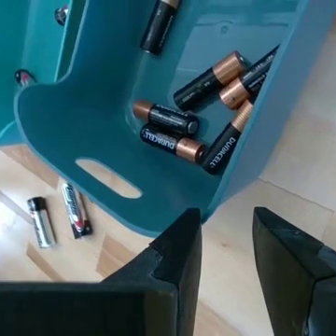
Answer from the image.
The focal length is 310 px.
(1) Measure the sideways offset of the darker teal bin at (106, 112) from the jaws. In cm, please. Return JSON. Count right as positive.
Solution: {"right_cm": -7.2}
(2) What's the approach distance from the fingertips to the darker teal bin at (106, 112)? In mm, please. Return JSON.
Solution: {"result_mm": 120}
